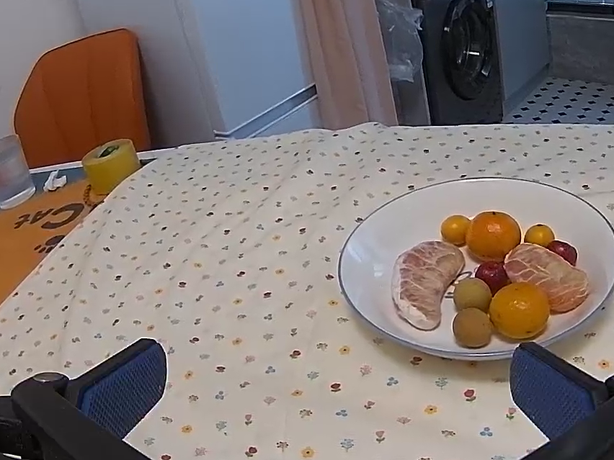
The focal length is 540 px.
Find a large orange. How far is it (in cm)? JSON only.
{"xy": [494, 235], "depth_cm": 39.6}
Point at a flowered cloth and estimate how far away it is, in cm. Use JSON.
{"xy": [248, 274], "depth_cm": 47.1}
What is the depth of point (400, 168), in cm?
58.4
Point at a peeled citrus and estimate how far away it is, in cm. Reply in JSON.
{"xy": [548, 278], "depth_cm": 34.6}
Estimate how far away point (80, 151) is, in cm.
133.9
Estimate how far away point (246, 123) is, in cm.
126.4
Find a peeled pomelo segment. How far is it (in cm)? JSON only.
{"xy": [425, 283], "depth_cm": 38.3}
